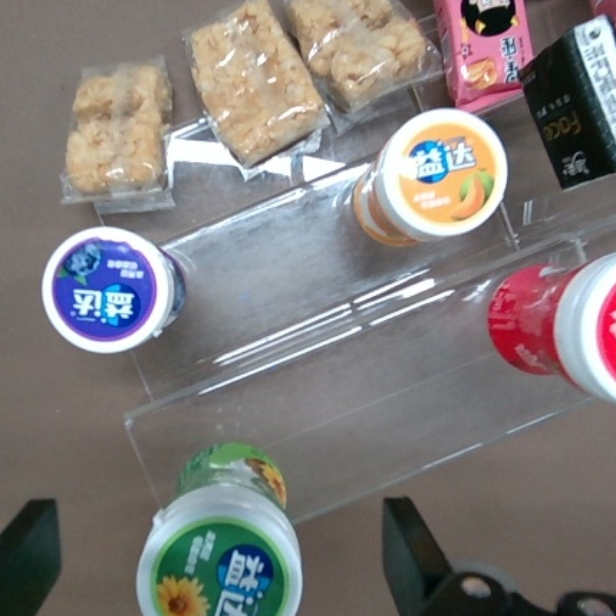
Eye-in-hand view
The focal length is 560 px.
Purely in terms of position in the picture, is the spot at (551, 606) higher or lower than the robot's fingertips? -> Lower
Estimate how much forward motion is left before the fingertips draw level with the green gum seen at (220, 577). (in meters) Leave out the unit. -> 0.018
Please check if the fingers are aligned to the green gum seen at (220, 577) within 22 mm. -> No
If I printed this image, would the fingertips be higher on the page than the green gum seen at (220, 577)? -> Yes
